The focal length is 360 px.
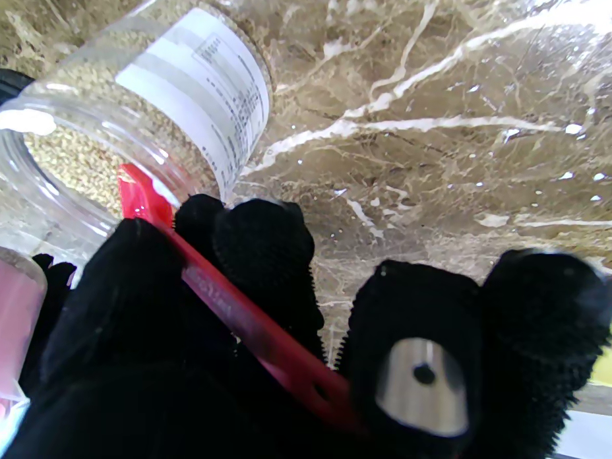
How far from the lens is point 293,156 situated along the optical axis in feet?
0.702

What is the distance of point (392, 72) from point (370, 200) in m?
0.083

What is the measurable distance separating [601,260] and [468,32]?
0.533 feet

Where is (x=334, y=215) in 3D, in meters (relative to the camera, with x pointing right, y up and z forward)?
(0.018, 0.009, 0.249)

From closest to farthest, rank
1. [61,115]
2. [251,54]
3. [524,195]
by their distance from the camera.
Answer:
1. [61,115]
2. [251,54]
3. [524,195]

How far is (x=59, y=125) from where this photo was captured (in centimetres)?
10.9

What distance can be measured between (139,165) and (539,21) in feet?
0.487

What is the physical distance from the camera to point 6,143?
0.121 m

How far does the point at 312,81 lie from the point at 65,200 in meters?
0.127

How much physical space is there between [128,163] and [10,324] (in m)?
0.115

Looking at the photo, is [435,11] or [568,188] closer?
[435,11]

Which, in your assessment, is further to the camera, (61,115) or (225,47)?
(225,47)

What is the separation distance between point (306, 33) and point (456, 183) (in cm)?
10.9

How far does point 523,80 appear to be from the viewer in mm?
153

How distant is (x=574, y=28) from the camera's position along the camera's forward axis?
0.443 feet

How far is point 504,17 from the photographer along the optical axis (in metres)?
0.137

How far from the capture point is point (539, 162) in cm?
18.0

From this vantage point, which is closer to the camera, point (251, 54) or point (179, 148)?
point (179, 148)

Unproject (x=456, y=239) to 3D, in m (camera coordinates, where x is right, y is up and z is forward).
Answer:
(0.094, -0.006, 0.237)

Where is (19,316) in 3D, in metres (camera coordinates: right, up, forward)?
(-0.139, -0.042, 0.162)

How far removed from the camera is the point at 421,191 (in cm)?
21.2

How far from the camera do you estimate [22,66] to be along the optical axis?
0.208 m

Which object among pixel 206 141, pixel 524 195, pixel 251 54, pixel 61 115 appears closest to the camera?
pixel 61 115
